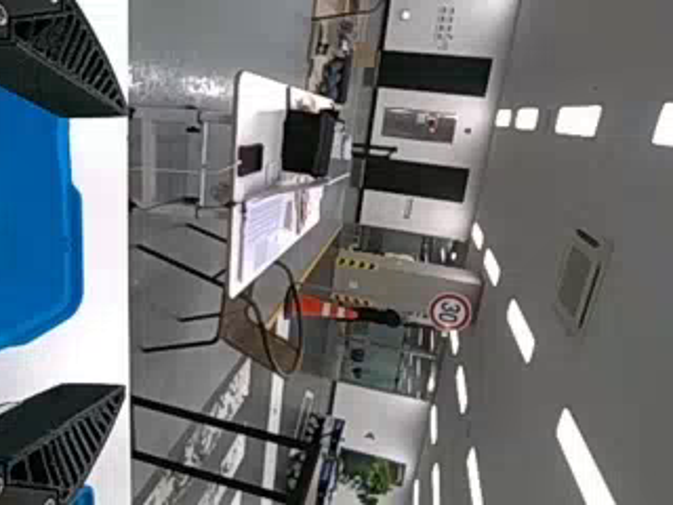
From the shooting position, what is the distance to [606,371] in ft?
11.380

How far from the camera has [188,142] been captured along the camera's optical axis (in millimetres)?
2262

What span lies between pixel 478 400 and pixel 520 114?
4556 mm

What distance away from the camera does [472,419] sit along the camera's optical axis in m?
7.172

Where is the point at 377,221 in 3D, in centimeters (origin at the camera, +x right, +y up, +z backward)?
(81.1, 62.4, -940.4)

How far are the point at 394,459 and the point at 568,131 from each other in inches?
321.27

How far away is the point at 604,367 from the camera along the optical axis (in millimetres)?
3523

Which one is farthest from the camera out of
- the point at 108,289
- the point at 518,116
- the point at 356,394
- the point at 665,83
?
the point at 356,394

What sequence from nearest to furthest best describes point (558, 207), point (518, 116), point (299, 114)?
point (299, 114) → point (558, 207) → point (518, 116)

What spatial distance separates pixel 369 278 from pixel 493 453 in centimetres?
362.6

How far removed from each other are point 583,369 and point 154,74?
3792mm

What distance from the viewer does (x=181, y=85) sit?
7.210 feet

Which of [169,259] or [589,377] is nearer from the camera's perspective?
[169,259]

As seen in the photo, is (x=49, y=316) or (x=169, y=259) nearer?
(x=49, y=316)

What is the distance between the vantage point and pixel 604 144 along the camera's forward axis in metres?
4.249

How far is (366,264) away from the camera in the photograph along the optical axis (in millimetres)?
8602

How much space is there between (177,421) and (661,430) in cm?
281.1

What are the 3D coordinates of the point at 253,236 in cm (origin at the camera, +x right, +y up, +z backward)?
(-24.3, 4.6, -131.0)

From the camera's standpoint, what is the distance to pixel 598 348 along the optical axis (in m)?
3.671

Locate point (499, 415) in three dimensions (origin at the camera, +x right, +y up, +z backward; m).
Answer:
(2.013, -2.035, -5.860)

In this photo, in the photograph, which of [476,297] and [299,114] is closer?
[299,114]

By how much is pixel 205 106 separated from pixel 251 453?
3.601 metres

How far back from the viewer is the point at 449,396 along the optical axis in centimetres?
938.6
